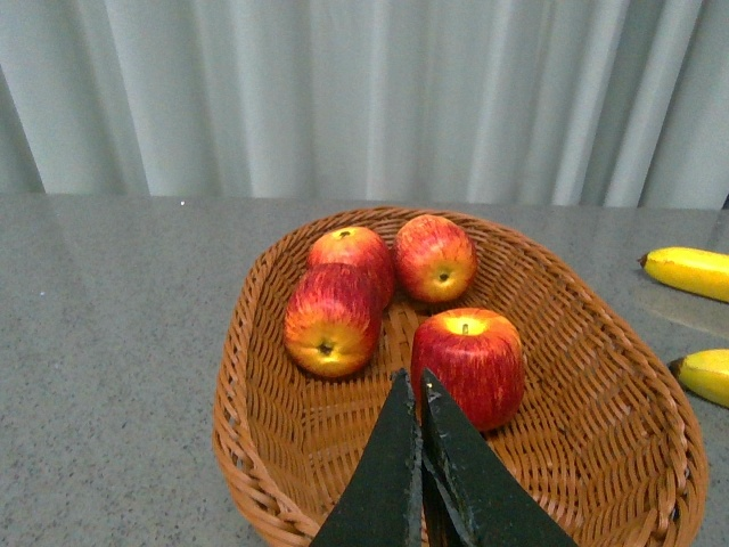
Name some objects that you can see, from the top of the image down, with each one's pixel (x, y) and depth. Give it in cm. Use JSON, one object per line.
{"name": "red apple", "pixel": [363, 247], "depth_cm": 34.2}
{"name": "red apple", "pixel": [435, 260], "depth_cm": 34.3}
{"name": "yellow banana", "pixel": [697, 271], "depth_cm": 42.1}
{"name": "red apple", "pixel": [333, 315], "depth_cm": 27.8}
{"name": "red apple", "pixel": [475, 352], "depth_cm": 23.7}
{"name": "yellow banana", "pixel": [705, 373], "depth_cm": 30.7}
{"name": "brown wicker basket", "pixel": [603, 437], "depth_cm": 24.6}

